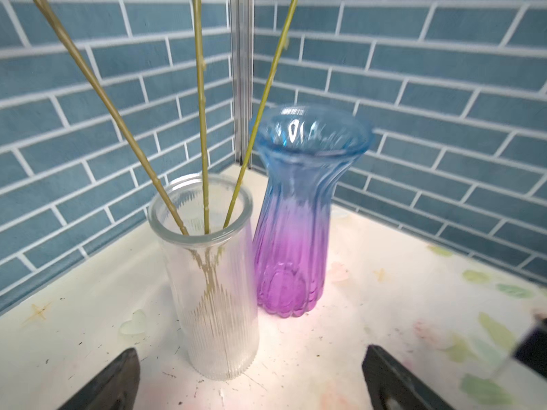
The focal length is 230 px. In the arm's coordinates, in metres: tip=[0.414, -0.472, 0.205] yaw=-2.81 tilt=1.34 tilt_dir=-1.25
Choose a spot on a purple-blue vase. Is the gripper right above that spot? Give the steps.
Purple-blue vase: pixel (290, 232)
Where the gripper would land: below the image
Offset right in the image ≈ 0.042 m
Offset up in the image ≈ 0.134 m
Image right, in the arm's axes = (cos(yaw), sin(yaw)) = (cos(-2.81), sin(-2.81)) = (-0.946, -0.326)
Image up, in the arm's axes = (-sin(yaw), cos(yaw)) = (0.326, -0.946)
Move = offset right · image right + offset up · image up = 0.042 · (-0.946, -0.326) + 0.134 · (0.326, -0.946) = (0.004, -0.140) m
Target = tip + move = (0.414, -0.472) + (0.004, -0.140) = (0.418, -0.612) m
Distance to move = √(0.004² + (-0.140)²) = 0.140 m
Lined up (within 0.02 m)? 0.140 ≥ 0.02, so no
